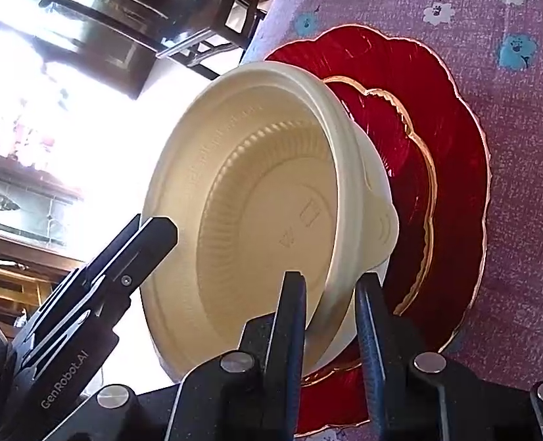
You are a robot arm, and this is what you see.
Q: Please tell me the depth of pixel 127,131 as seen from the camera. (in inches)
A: It's roughly 111.6 inches from the lens.
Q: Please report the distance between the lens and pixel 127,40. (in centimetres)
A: Depth: 270.9 centimetres.
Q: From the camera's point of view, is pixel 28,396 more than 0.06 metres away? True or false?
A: true
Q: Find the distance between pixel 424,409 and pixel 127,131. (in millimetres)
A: About 3060 millimetres, straight-line.
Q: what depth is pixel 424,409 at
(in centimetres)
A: Pixel 424,409 sits about 6.8 centimetres away.
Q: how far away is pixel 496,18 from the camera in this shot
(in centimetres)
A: 17.3 centimetres from the camera.
